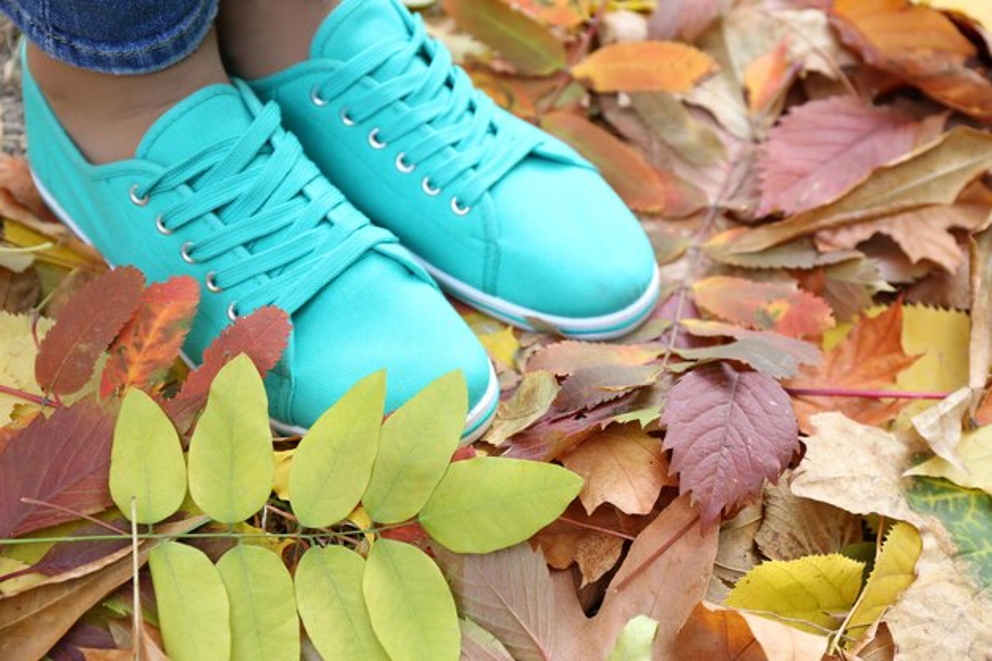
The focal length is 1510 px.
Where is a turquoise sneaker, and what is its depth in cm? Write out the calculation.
Position in the image: (262, 252)
Opposite edges: (24, 91), (495, 405)
Apparent span = √((495 - 24)² + (405 - 91)²) = 566 px
Physical span ≈ 22.6 cm
Depth = focal length · physical span / apparent span = 1510 · 22.6 / 566 = 60.3 cm
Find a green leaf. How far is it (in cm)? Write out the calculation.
Position in the image: (233, 446)
Opposite edges: (227, 522), (241, 354)
Apparent span = √((241 - 227)² + (522 - 354)²) = 169 px
Physical span ≈ 5.8 cm
Depth = focal length · physical span / apparent span = 1510 · 5.8 / 169 = 51.8 cm
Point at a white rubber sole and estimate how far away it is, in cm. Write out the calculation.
Position in the image: (473, 420)
Opposite edges: (29, 170), (485, 430)
Apparent span = √((485 - 29)² + (430 - 170)²) = 525 px
Physical span ≈ 20.9 cm
Depth = focal length · physical span / apparent span = 1510 · 20.9 / 525 = 60.1 cm
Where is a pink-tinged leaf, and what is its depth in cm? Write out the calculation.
Position in the image: (728, 436)
Opposite edges: (713, 522), (739, 373)
Apparent span = √((739 - 713)² + (522 - 373)²) = 151 px
Physical span ≈ 5.6 cm
Depth = focal length · physical span / apparent span = 1510 · 5.6 / 151 = 56.0 cm
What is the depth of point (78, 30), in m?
0.571
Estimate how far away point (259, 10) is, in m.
0.632
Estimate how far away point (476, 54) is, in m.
0.779
